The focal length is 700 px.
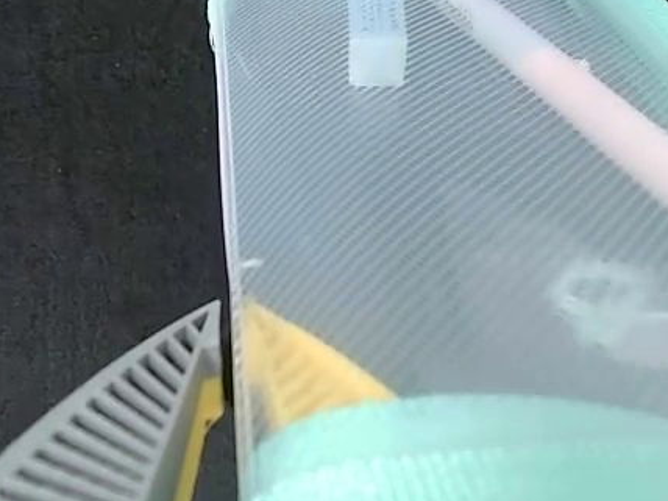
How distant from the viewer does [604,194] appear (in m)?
0.20

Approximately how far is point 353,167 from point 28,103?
0.424 ft

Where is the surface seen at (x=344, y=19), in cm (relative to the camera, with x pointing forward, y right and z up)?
(23.1, 0.3, 7.6)

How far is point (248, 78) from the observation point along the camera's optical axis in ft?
0.72

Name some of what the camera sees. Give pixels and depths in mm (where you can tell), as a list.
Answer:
- pink-white pen (598,111): 193 mm
- pouch (473,191): 206 mm
- small clear block (375,10)

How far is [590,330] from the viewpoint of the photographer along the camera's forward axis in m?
0.19

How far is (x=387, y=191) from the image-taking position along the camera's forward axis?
206mm

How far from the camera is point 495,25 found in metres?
0.21

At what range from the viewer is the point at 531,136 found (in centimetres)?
21.3

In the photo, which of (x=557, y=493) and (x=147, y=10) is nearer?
(x=557, y=493)

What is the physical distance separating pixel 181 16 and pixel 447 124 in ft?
0.35

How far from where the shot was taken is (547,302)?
192 mm

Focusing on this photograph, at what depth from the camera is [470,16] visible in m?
0.22

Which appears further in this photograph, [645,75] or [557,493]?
[645,75]

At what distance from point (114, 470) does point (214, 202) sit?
0.566ft

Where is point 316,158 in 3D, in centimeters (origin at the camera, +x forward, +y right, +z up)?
(21.1, -0.5, 2.8)

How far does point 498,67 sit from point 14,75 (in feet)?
0.56
